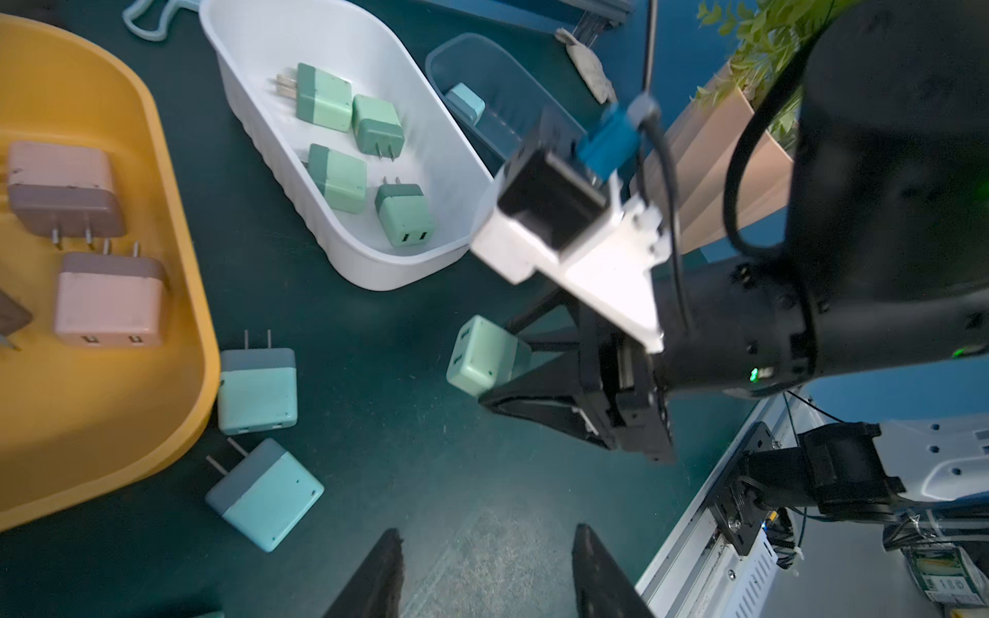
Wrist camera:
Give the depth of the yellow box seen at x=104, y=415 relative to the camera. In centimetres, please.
18.6cm
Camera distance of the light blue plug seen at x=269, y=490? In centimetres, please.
19.1cm
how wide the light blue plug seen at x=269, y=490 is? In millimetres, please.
44mm
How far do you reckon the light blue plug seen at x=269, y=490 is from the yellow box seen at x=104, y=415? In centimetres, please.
9.6cm
